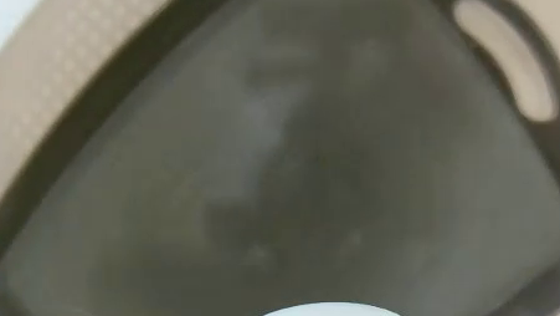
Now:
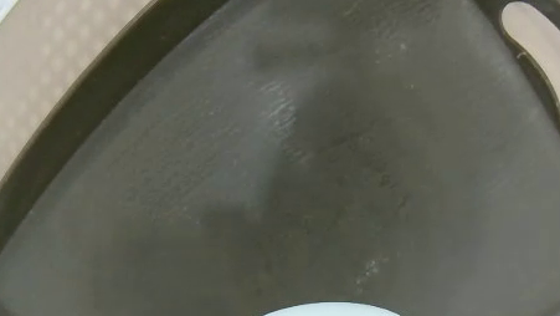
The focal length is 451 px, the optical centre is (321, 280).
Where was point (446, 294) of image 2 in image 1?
[423, 261]
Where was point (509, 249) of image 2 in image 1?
[478, 218]
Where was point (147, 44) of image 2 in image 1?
[151, 47]
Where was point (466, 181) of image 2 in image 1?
[434, 157]
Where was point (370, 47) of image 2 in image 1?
[345, 45]
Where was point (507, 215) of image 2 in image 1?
[473, 187]
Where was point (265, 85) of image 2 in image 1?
[255, 80]
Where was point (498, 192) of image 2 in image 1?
[464, 166]
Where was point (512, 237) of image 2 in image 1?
[479, 206]
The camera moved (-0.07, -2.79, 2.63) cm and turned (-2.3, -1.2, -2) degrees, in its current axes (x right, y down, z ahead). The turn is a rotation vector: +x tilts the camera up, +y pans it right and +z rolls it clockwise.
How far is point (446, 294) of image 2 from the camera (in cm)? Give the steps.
Match in image 1: (423, 261)
Lens distortion: small
Without the rotation = (423, 261) rotated by (2.3, 1.2, 2) degrees = (434, 246)
Disparity in y = 246 - 294 = -48 px
Pixels from centre = 246 - 280 = -34 px
Depth = (focal length · move down - pixels from centre · move ahead) / disparity = (451 · (-2.79) - (-34) · 2.63) / (-48) = (-1258.29 - (-89.42)) / (-48) = -1168.87 / (-48) = 24.4 cm
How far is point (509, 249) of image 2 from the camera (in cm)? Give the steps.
Match in image 1: (478, 218)
Lens distortion: too large to triangulate
Estimated depth ≈ 23.5 cm
